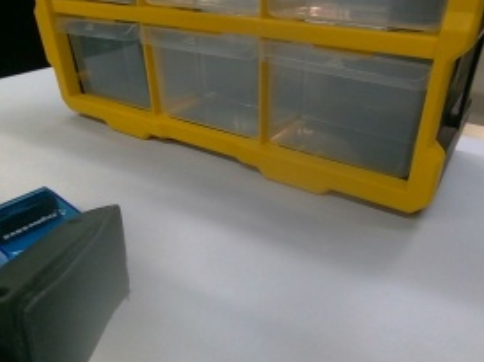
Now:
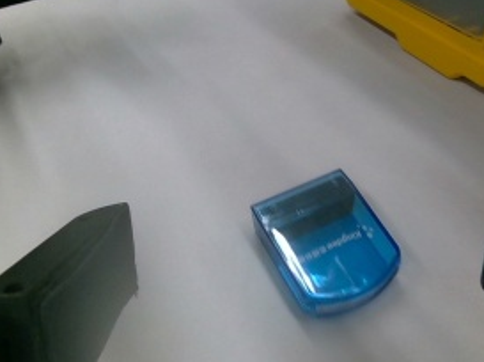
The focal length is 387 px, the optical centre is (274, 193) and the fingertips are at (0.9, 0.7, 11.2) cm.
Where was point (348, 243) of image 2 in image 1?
[45, 221]
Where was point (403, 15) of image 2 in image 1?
[107, 107]
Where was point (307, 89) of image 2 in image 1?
[33, 160]
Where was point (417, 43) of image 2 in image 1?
[119, 122]
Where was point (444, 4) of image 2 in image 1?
[130, 96]
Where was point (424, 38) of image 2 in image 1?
[121, 117]
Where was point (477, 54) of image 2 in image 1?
[151, 118]
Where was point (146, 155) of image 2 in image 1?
out of view
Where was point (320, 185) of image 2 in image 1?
[27, 197]
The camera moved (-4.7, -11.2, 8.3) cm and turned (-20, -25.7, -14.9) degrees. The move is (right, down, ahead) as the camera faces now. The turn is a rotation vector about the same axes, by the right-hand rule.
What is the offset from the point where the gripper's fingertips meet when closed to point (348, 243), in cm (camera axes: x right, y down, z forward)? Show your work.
In image 1: (45, 221)
Lens distortion: small
With the camera's turn undone = (45, 221) rotated by (20, 25.7, 14.9) degrees = (252, 54)
Disparity in y = 54 - 243 = -189 px
Pixels from centre = 54 - 193 = -139 px
Depth = (focal length * move down - pixels from centre * move ahead) / disparity = (387 * (-11.2) - (-139) * 8.3) / (-189) = (-4334.4 - (-1153.7)) / (-189) = -3180.7 / (-189) = 16.8 cm
Right of the camera = (x - centre x) * depth / focal length = (348 - 274) * 16.8 / 387 = 3.2 cm
Down from the camera = (y - centre y) * depth / focal length = (243 - 193) * 16.8 / 387 = 2.2 cm
From the fingertips = (right, down, depth) - fingertips = (3.2, 2.2, 16.8) - (0.9, 0.7, 11.2) = (2.3, 1.5, 5.6) cm
Would the fingertips close on that exact spot? no
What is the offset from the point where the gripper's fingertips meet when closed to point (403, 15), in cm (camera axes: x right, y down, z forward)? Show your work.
In image 1: (107, 107)
Lens distortion: small
With the camera's turn undone = (107, 107) rotated by (20, 25.7, 14.9) degrees = (327, -63)
Disparity in y = -63 - 15 = -78 px
Pixels from centre = -63 - 193 = -256 px
Depth = (focal length * move down - pixels from centre * move ahead) / disparity = (387 * (-11.2) - (-256) * 8.3) / (-78) = (-4334.4 - (-2124.8)) / (-78) = -2209.6 / (-78) = 28.3 cm
Right of the camera = (x - centre x) * depth / focal length = (403 - 274) * 28.3 / 387 = 9.4 cm
Down from the camera = (y - centre y) * depth / focal length = (15 - 193) * 28.3 / 387 = -13.0 cm
From the fingertips = (right, down, depth) - fingertips = (9.4, -13.0, 28.3) - (0.9, 0.7, 11.2) = (8.5, -13.7, 17.1) cm
Would the fingertips close on that exact spot? no
